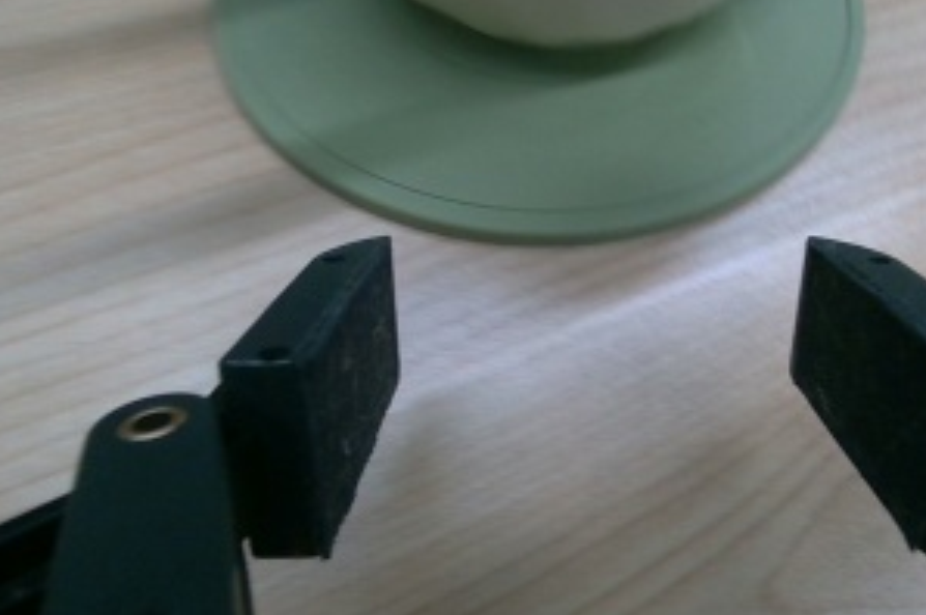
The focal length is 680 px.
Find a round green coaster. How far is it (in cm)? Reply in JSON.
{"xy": [495, 141], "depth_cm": 14.1}
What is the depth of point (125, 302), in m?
0.125
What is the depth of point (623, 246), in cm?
13.3
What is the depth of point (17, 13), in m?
0.162
